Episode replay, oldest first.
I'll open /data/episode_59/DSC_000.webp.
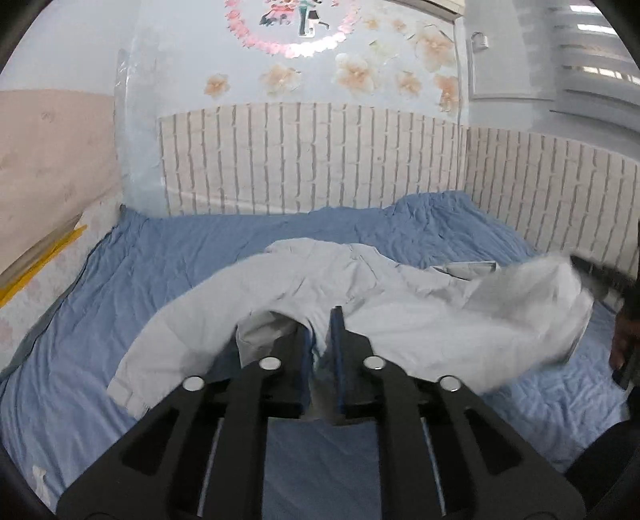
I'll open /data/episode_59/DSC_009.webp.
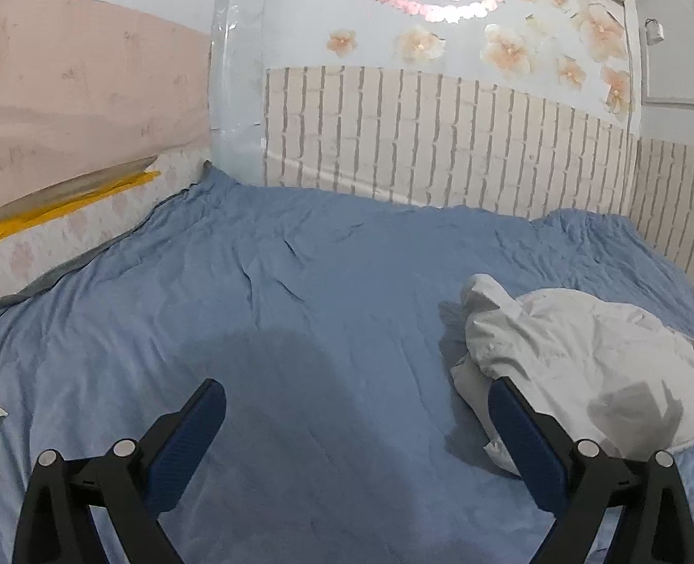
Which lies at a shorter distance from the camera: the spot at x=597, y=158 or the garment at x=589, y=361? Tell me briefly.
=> I'd say the garment at x=589, y=361.
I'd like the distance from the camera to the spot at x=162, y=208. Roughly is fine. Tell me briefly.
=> About 96 centimeters.
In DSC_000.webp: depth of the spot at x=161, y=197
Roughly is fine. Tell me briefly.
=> It's roughly 116 centimeters from the lens.
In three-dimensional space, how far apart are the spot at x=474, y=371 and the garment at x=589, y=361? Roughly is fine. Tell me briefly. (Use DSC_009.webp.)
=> roughly 16 centimeters
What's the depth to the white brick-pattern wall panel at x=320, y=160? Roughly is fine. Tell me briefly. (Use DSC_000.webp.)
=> That's 129 centimeters.
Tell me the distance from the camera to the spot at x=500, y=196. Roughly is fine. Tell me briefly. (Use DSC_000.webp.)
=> Looks like 123 centimeters.
